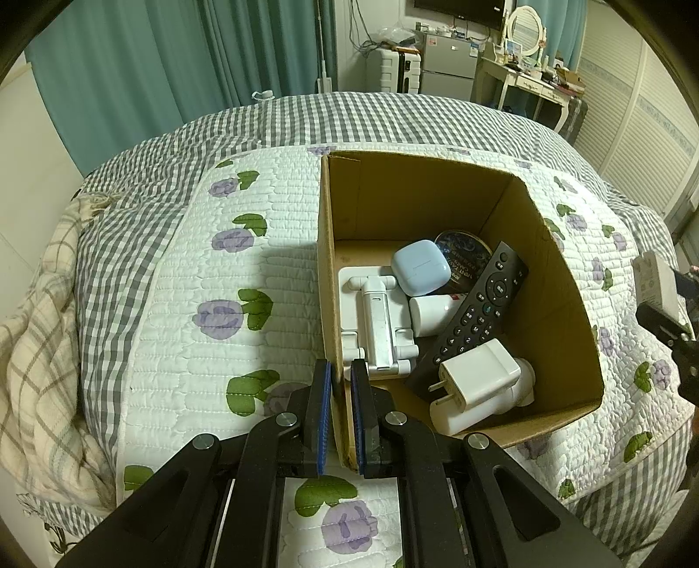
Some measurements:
Q: Say whether pixel column 403, row 212 is located less than 300 mm from the camera that shot this. Reply YES or NO.
A: YES
Q: Pixel column 252, row 106 vs pixel column 374, row 80: is the first one farther from the camera? Reply YES or NO.
A: NO
Q: How far is pixel column 343, row 80 from pixel column 403, row 212? Use mm. Number only.
A: 2117
Q: I want the depth gap: how far behind pixel column 375, row 364 is pixel column 449, row 244? Use mm. Number only.
A: 51
Q: Verify: pixel column 343, row 80 has smaller depth from the camera than pixel column 129, row 274. Reply YES or NO.
A: NO
Q: Report the point-to-point distance between pixel column 375, row 364 and pixel column 252, row 106. Use mm. Number only.
A: 621
Q: How far is pixel column 449, row 244 from pixel column 129, row 274? Use mm. Number only.
A: 347
